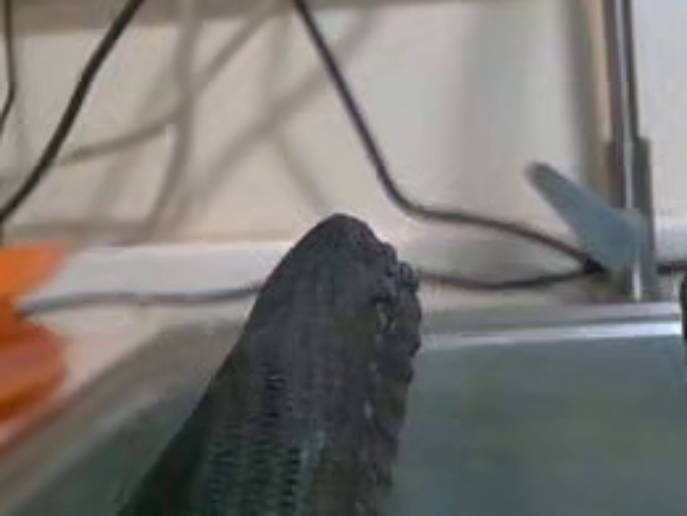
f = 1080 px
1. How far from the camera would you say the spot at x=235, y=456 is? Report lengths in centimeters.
Approximately 7.0 cm
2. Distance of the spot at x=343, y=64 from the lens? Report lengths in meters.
Approximately 0.657 m
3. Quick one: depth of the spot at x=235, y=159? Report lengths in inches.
Approximately 27.0 in
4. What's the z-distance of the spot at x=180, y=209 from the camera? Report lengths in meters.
Approximately 0.703 m
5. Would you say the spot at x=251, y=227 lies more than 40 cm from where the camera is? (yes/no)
Yes
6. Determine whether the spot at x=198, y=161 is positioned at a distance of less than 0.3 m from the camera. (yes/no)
No
